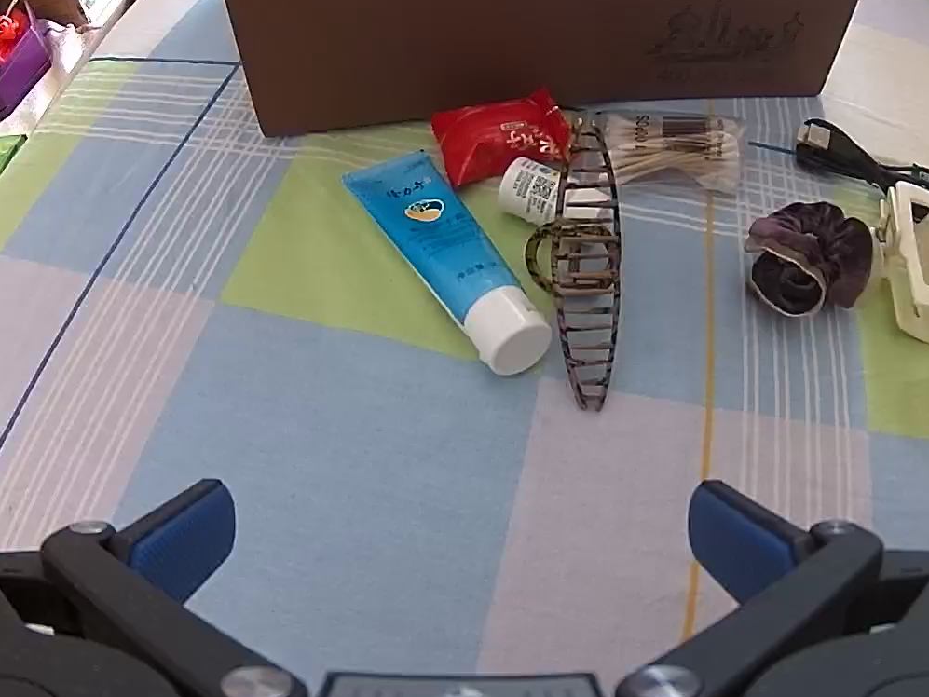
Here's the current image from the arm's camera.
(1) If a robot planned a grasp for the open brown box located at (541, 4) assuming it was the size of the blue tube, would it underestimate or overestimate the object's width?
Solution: Underestimate
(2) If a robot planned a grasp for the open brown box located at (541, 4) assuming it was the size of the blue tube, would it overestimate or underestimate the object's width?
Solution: Underestimate
